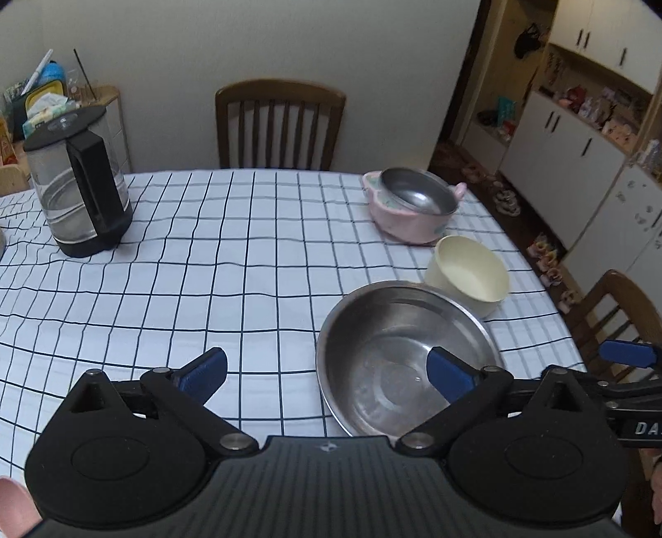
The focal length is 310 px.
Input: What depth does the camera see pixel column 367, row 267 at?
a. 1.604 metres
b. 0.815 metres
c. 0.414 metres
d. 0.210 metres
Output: c
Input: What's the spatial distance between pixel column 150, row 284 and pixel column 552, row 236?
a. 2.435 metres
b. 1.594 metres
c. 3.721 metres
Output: a
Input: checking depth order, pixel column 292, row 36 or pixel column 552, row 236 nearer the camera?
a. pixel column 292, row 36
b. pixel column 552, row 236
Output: a
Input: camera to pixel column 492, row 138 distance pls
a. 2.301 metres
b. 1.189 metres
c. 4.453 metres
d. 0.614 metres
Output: a
